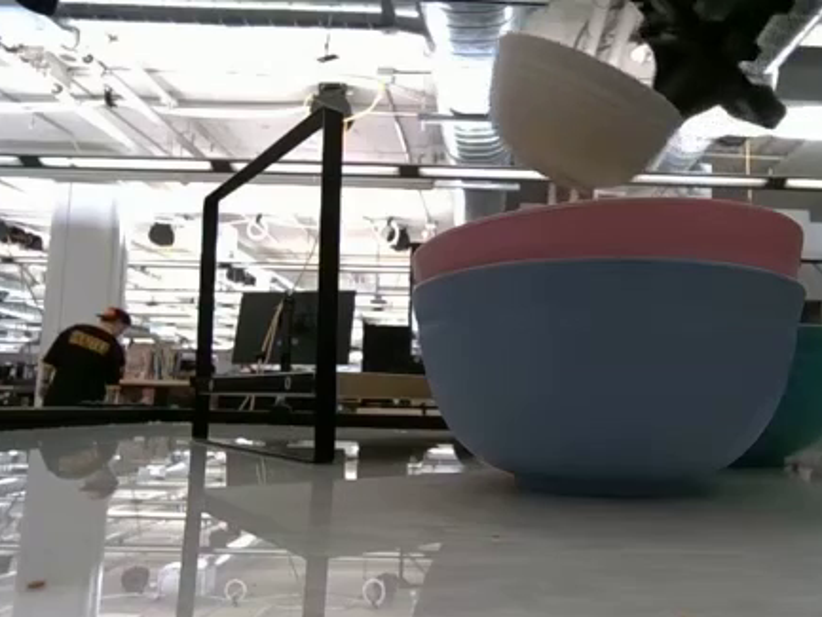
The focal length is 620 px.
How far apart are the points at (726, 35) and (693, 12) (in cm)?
3.4
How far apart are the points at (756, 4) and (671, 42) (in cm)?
6.7
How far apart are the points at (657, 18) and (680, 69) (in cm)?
8.4
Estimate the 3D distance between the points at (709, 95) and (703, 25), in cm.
5.1
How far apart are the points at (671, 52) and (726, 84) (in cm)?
5.0
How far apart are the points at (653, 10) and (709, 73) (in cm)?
7.8
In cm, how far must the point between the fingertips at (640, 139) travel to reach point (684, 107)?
4.0
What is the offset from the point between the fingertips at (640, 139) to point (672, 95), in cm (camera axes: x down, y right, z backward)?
-2.5, 1.9, 2.8
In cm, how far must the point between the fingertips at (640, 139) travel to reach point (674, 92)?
4.5
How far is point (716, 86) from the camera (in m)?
0.480
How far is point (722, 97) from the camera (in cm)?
48.8
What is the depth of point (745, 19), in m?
0.463
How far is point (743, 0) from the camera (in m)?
0.459
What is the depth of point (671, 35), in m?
0.466
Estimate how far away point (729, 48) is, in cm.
49.7
